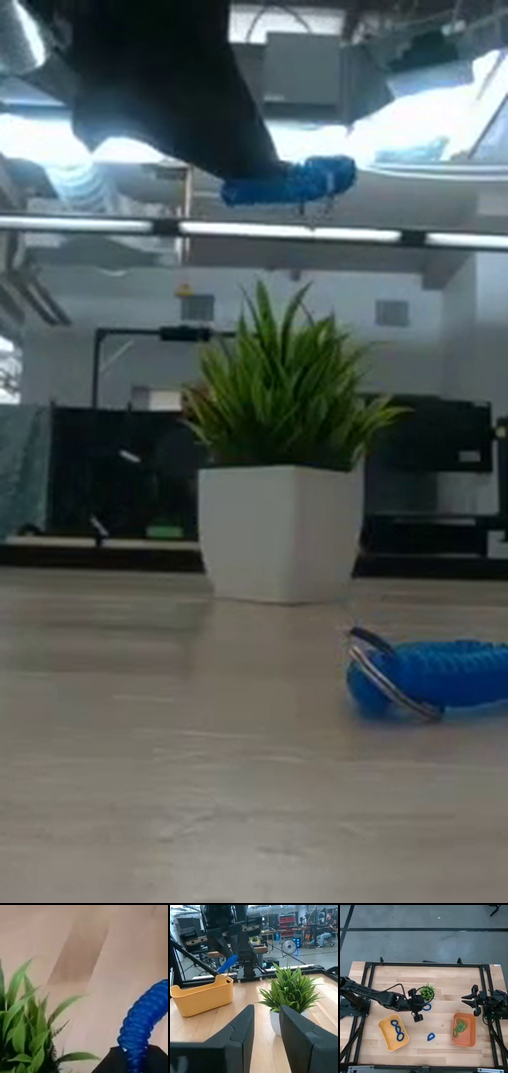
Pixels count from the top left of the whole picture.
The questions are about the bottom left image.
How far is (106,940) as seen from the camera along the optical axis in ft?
1.269

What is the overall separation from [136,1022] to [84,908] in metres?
0.336

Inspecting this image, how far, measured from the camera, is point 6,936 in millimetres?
421

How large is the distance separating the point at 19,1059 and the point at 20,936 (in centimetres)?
25.9

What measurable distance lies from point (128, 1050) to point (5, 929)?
35.9cm

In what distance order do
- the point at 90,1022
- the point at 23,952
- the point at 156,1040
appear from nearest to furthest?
the point at 156,1040, the point at 90,1022, the point at 23,952

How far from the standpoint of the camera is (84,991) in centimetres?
35.2

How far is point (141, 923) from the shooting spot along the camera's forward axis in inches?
15.41

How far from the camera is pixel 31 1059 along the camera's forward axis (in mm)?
189

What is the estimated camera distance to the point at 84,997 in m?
0.342

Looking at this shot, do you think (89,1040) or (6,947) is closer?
(89,1040)

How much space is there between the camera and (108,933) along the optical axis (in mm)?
392

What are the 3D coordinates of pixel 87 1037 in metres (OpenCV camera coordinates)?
(0.004, 0.050, 0.320)

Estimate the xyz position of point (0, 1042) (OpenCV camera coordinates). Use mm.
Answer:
(-50, 33, 187)

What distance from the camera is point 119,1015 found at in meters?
0.327

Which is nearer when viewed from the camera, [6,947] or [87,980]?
[87,980]

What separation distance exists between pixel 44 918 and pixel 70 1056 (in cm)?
25.3

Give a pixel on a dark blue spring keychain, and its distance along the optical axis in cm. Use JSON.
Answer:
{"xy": [163, 1038], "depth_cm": 30.3}
